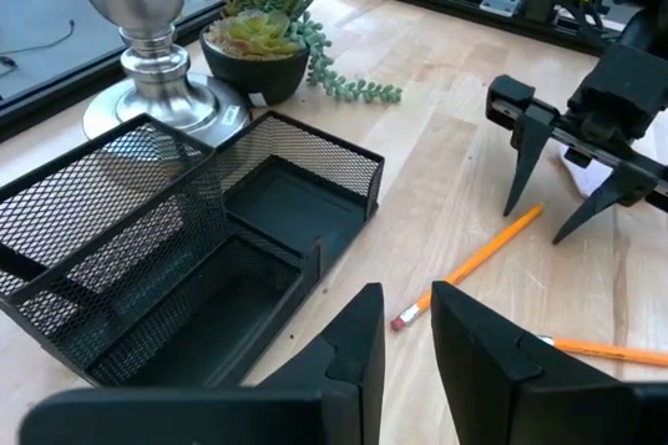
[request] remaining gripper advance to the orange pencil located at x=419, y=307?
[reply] Around 0.133 m
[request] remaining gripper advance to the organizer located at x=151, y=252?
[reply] Around 0.087 m
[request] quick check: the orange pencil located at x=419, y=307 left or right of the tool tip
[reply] Right
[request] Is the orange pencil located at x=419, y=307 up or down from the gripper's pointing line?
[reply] Down
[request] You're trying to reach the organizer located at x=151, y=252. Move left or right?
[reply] Left
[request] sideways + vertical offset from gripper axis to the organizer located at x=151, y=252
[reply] Left by 0.118 m and down by 0.026 m
